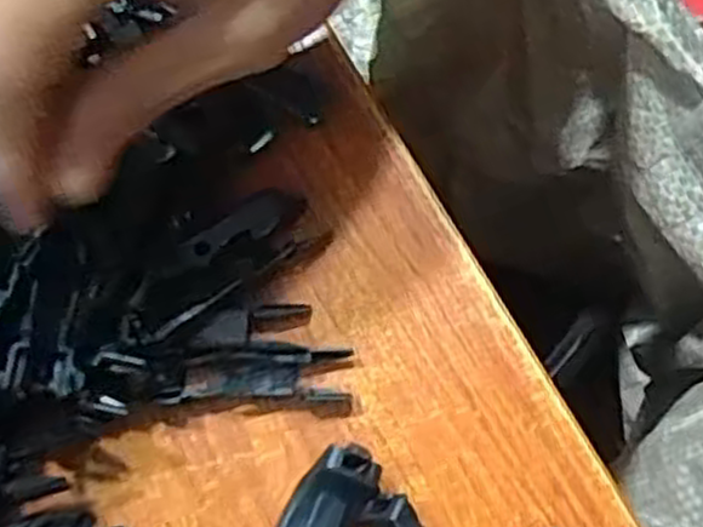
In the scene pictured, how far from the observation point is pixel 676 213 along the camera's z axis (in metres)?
0.323

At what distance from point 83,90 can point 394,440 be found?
0.119 metres

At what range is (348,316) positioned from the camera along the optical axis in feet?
0.843

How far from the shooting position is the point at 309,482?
0.238 m

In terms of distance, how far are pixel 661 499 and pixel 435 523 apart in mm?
170

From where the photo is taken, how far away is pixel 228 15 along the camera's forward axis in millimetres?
192

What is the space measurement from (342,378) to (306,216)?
0.153ft

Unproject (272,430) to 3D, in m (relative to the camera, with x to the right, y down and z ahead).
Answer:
(-0.020, 0.044, 0.254)

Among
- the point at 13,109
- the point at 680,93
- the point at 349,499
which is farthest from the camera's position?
the point at 680,93

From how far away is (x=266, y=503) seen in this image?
25.1 cm

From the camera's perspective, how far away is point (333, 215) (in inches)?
10.33

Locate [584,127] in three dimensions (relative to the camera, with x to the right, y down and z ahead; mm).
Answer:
(113, -65, 429)

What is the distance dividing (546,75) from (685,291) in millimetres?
119

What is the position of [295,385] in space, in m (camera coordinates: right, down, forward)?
(-0.014, 0.032, 0.253)

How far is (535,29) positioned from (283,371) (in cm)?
22.9

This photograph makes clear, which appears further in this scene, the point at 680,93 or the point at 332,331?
the point at 680,93

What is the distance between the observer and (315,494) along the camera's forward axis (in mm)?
237

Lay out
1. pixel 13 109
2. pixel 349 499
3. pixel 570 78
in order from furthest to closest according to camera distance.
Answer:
pixel 570 78, pixel 349 499, pixel 13 109

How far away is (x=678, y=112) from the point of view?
1.001ft

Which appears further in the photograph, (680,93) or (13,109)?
(680,93)

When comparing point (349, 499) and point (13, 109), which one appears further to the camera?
point (349, 499)

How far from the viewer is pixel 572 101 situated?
424mm

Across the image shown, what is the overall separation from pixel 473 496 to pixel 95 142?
0.128m
